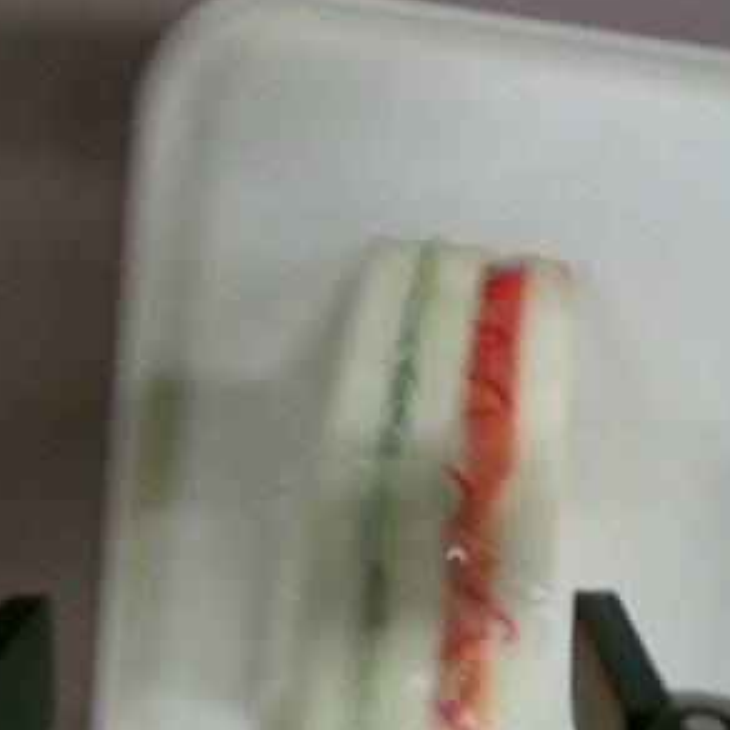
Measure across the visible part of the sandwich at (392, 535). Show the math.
True span ~ 5.4 cm
Edges: (298, 524), (556, 556)
Span in the image = sqrt((556 - 298)**2 + (556 - 524)**2) = 260 px
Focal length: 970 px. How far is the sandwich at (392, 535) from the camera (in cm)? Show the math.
Depth = focal length * true span / span in the image = 970 * 5.4 / 260 = 20.1 cm
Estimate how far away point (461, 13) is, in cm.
23.6
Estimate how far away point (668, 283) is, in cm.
25.3
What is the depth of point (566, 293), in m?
0.241
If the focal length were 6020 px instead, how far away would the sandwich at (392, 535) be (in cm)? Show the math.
Depth = focal length * true span / span in the image = 6020 * 5.4 / 260 = 125.0 cm
